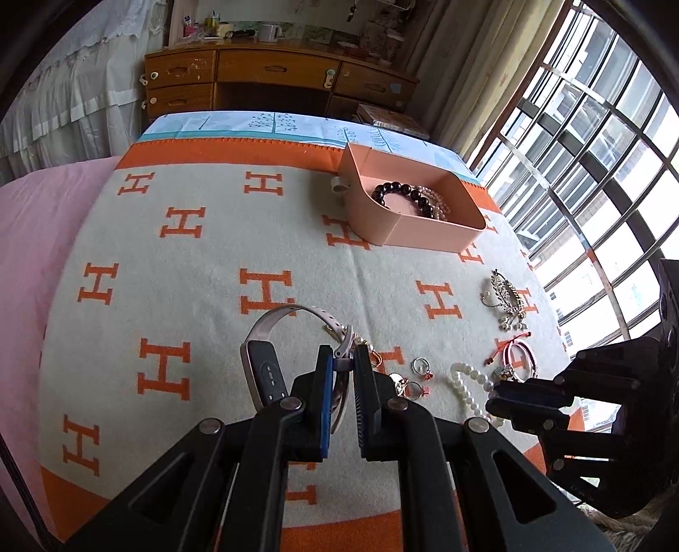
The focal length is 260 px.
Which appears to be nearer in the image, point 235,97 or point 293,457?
point 293,457

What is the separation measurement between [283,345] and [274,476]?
0.146m

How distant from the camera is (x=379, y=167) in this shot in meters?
0.328

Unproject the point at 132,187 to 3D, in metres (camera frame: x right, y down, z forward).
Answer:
(-0.255, -0.125, 0.232)

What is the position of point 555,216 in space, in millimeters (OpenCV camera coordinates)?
(1512, -493, 1295)

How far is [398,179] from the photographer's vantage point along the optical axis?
0.349 meters

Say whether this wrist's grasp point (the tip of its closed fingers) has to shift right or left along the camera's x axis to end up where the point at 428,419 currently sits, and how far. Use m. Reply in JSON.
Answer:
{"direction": "right", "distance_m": 0.028}

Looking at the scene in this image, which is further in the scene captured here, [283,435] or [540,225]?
[540,225]

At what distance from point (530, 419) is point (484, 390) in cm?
10.8

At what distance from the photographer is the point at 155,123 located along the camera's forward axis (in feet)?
1.039

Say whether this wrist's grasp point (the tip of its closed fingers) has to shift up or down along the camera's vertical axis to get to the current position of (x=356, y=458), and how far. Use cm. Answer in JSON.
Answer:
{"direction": "down", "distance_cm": 9.0}

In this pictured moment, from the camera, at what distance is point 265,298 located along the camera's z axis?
211 mm

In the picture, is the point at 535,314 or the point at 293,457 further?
the point at 535,314

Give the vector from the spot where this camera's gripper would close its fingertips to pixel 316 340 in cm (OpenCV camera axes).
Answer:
(-1.6, 0.7, 7.3)

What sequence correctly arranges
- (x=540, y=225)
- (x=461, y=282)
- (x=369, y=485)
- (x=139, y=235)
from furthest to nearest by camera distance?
(x=540, y=225)
(x=461, y=282)
(x=139, y=235)
(x=369, y=485)

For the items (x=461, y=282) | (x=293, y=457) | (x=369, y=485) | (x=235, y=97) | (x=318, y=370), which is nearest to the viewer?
(x=293, y=457)

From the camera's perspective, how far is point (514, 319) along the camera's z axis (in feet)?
0.919

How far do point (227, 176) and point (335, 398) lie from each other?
0.921 ft

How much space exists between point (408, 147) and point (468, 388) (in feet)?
1.456

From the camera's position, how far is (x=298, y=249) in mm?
245

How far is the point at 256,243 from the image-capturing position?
0.237 meters

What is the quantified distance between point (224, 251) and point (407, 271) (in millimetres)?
184

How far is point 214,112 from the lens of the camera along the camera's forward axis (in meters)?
0.368

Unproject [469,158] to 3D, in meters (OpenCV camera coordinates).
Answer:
(0.421, -0.413, 0.681)

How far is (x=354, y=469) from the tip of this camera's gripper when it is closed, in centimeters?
10.2

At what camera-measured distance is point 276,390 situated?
4.84 inches

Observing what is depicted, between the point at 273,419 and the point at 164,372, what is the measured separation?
0.456 feet
